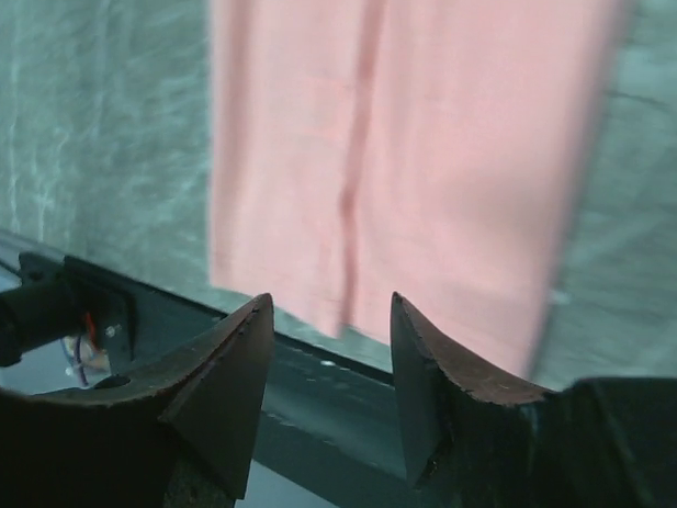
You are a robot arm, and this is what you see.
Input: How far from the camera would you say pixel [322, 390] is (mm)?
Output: about 299 millimetres
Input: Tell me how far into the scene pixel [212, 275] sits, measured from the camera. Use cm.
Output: about 33.3 centimetres
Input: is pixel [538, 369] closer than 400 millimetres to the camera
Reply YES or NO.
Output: YES
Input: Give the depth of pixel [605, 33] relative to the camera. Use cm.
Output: about 16.7 centimetres
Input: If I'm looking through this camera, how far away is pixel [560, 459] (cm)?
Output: about 3.7 centimetres
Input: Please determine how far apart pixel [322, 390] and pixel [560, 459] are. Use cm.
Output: about 27.4 centimetres
